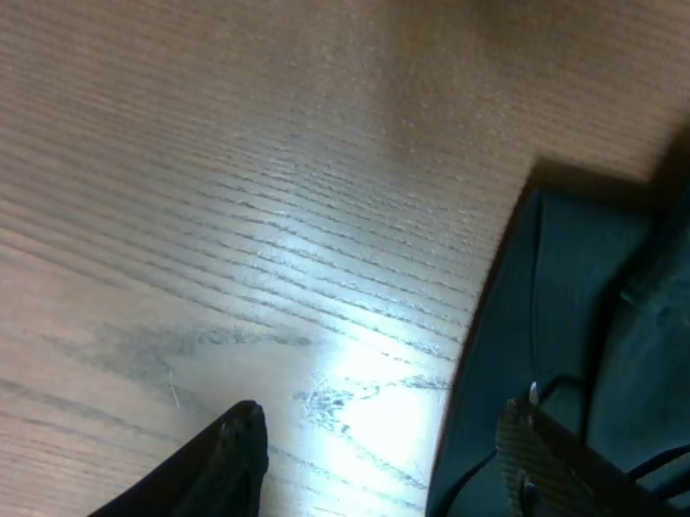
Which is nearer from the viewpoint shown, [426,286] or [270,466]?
[426,286]

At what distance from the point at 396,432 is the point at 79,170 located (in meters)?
0.19

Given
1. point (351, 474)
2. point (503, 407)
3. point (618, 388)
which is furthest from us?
point (351, 474)

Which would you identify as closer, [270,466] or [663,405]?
[663,405]

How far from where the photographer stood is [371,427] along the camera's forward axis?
0.766ft

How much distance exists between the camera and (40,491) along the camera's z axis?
0.27 metres

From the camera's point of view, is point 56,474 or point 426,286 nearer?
point 426,286

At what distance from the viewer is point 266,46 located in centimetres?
18.1

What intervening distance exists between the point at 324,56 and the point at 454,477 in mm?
209

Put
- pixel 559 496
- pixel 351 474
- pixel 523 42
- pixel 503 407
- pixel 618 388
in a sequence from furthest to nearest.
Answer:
pixel 351 474 > pixel 503 407 > pixel 618 388 > pixel 523 42 > pixel 559 496

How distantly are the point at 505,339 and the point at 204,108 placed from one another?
16.2 cm

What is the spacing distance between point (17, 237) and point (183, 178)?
8.2cm

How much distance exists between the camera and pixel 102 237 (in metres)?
0.21

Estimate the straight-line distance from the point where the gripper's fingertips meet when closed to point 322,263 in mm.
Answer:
118

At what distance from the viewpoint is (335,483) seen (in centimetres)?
24.7

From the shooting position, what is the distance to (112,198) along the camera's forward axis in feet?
0.68

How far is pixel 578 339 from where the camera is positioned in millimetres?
205

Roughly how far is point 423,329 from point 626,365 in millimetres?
87

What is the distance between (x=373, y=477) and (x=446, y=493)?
1.56 inches

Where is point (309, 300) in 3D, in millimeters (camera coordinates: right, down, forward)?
(-15, 19, 214)

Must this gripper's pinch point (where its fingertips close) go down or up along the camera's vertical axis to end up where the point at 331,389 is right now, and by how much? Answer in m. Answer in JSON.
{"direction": "down", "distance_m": 0.030}

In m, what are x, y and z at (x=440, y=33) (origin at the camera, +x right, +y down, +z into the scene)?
(0.036, -0.085, 0.173)

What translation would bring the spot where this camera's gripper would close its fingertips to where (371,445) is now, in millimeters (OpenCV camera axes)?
(7, 62, 142)

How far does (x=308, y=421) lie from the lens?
0.772 ft

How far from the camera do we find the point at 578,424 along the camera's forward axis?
219 mm

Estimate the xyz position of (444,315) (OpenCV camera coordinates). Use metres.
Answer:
(0.046, 0.026, 0.210)

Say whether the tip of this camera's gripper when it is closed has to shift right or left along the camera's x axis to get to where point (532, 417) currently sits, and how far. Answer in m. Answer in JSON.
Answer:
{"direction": "right", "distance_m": 0.027}
